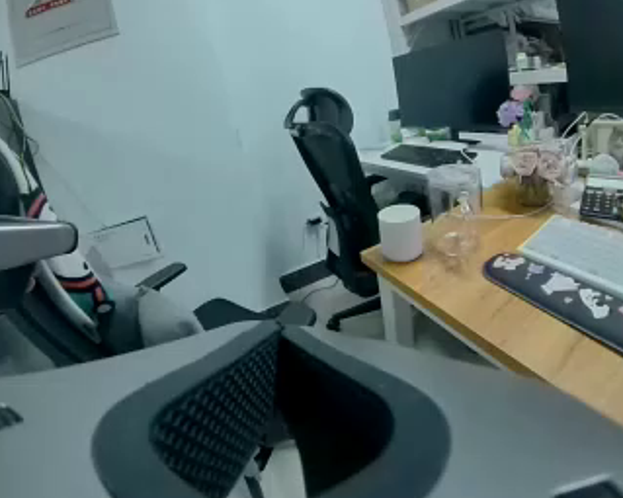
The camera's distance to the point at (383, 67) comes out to 150 cm.
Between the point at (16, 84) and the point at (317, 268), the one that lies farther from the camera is the point at (317, 268).
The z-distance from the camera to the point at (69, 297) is 39 cm.
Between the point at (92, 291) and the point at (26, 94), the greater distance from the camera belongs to the point at (26, 94).
